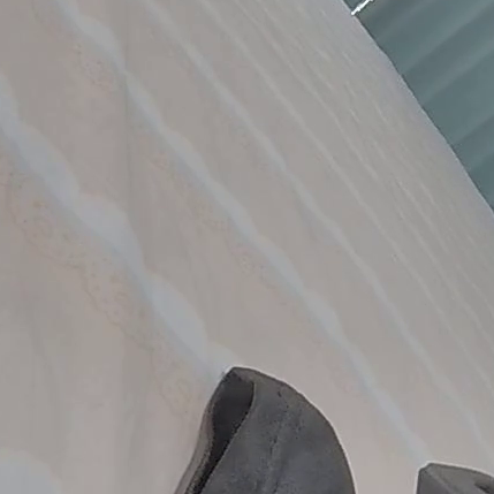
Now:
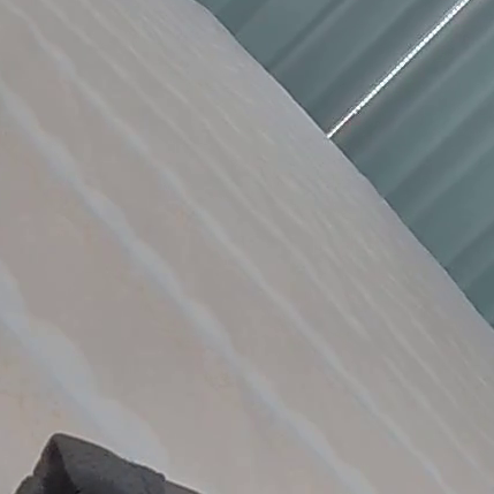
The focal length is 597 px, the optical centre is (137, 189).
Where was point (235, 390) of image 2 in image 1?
[287, 195]
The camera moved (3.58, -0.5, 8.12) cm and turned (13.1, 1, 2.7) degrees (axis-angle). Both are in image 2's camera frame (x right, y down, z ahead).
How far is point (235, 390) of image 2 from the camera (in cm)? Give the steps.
Match in image 1: (287, 195)
Lens distortion: too large to triangulate
Depth ≈ 19.8 cm
